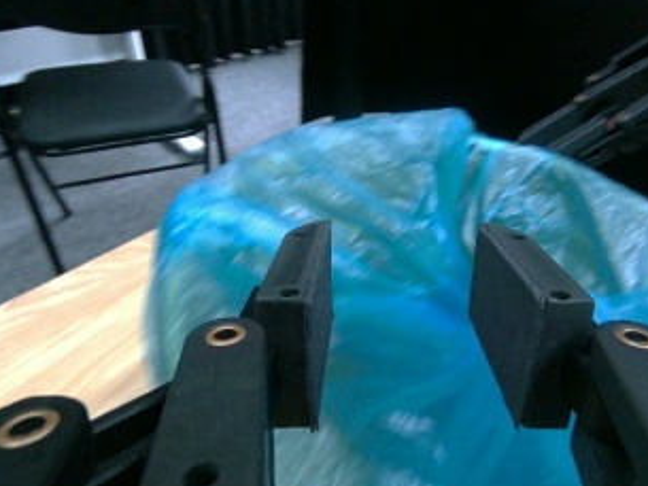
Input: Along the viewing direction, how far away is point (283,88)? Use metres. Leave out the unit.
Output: 2.260
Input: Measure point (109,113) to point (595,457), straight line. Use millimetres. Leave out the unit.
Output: 1135
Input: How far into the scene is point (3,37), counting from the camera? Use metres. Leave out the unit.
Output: 1.460
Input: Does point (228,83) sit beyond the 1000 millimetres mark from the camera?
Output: Yes
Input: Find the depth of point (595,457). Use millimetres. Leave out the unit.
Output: 61
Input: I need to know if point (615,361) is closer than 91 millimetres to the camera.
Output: Yes
